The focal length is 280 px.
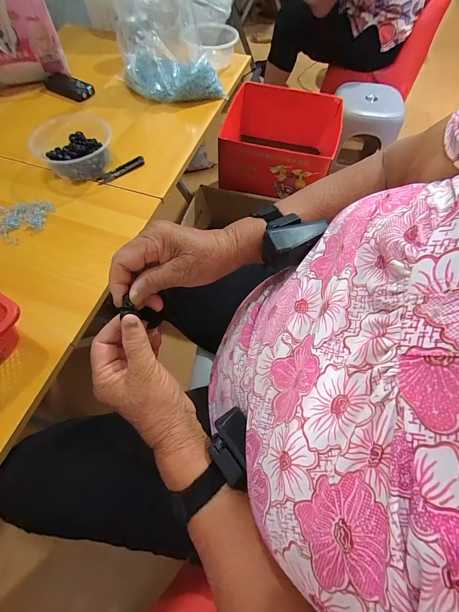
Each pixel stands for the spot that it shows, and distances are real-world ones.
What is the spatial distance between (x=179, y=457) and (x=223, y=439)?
0.129 feet

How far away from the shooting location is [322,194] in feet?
0.960

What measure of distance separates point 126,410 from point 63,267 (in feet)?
1.007

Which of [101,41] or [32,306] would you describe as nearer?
[32,306]

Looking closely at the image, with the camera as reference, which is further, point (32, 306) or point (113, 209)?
point (113, 209)

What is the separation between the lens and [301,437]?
16.2cm

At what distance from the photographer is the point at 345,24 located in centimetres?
104.8

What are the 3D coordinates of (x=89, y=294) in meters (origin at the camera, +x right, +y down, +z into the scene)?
(-0.214, -0.017, 0.421)

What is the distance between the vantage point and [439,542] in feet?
0.345

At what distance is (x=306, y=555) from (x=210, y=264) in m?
0.218

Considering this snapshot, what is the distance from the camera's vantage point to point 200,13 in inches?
28.56

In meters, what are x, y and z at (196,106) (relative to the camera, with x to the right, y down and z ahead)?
(-0.079, -0.476, 0.656)

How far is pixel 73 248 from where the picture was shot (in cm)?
45.8

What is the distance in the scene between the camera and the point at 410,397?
12.7 centimetres

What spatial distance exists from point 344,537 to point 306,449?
0.131 feet

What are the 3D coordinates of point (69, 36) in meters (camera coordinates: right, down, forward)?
(-0.442, -0.746, 0.763)

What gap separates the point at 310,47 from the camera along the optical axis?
1.131m

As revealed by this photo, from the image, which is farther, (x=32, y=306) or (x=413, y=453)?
(x=32, y=306)

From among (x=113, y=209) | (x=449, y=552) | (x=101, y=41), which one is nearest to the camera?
(x=449, y=552)

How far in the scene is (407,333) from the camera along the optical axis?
0.139m

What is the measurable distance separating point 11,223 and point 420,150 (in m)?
0.583

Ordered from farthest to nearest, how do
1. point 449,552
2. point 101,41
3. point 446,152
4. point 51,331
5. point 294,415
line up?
point 101,41
point 51,331
point 446,152
point 294,415
point 449,552

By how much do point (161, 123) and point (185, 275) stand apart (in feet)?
1.886
